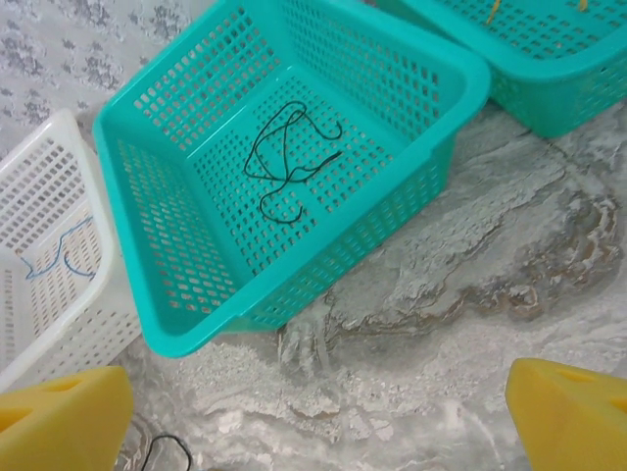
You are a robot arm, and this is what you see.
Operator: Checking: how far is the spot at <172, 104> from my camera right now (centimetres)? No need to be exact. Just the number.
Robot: 45
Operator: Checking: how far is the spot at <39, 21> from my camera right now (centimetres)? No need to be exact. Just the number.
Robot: 44
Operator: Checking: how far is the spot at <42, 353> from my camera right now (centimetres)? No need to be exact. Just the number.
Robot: 28
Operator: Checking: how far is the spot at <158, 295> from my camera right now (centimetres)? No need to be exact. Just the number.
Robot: 26
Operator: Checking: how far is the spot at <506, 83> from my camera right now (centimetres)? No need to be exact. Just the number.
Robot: 26
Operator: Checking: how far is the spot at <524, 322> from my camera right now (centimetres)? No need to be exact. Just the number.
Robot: 24
